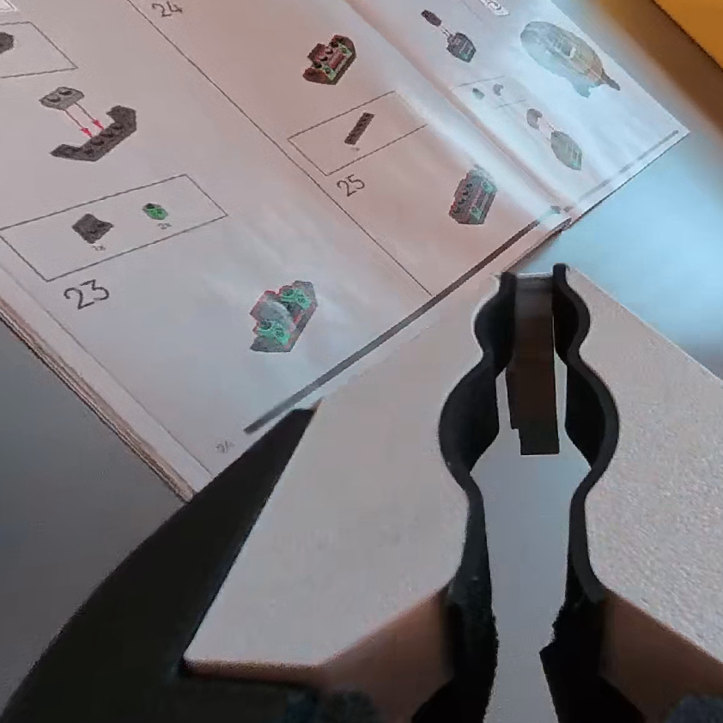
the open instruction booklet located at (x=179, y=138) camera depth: 9.2 inches
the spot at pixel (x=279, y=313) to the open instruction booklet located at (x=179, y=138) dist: 2.7 inches
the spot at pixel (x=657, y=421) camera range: 3.4 inches
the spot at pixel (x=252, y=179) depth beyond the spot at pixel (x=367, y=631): 6.5 inches
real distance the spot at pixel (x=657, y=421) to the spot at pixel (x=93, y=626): 2.6 inches
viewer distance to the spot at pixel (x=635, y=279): 11.4 inches
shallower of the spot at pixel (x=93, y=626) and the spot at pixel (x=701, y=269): the spot at pixel (x=93, y=626)
